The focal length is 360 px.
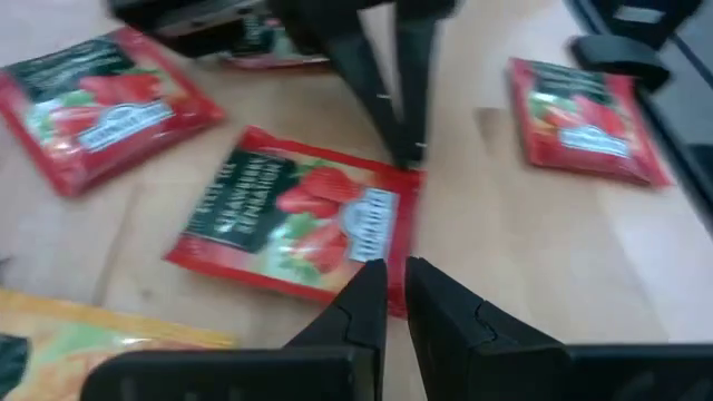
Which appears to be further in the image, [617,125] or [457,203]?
[617,125]

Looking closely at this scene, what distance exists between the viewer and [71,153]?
0.132m

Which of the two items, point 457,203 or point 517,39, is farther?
point 517,39

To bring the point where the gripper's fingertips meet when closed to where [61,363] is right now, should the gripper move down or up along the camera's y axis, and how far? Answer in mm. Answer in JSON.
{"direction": "down", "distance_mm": 24}

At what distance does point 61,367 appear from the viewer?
0.095 metres

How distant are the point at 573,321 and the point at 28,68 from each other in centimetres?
23.7

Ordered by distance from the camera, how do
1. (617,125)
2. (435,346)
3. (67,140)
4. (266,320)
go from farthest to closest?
(617,125) → (67,140) → (266,320) → (435,346)

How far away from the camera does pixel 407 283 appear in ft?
0.335

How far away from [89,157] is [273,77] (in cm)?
8.3

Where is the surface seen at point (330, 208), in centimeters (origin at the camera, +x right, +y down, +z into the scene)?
(-1.1, 0.2, 13.5)

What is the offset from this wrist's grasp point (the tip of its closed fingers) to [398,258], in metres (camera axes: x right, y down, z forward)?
(0.003, 0.000, 0.018)

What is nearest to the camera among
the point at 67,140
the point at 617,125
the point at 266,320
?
the point at 266,320

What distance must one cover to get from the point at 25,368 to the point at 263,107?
117 mm

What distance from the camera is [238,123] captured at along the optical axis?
15.3 cm

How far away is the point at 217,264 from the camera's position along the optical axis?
117mm

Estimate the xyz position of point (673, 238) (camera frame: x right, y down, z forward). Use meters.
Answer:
(0.130, 0.014, 0.147)

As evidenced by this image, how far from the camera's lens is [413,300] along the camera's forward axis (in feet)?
0.308

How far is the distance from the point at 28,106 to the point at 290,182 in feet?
0.354

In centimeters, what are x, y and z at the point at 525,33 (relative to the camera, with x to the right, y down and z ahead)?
(10.1, -10.4, 21.8)

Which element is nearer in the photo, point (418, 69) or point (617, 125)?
point (418, 69)

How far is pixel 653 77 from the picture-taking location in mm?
208

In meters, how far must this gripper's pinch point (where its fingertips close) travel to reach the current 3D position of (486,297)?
0.039

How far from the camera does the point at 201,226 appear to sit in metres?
0.124

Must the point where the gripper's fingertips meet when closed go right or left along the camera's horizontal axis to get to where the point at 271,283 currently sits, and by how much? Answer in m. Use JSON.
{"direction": "left", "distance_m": 0.039}

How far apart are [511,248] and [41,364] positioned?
0.492 feet

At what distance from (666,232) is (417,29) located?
132mm

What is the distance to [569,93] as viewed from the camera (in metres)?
0.183
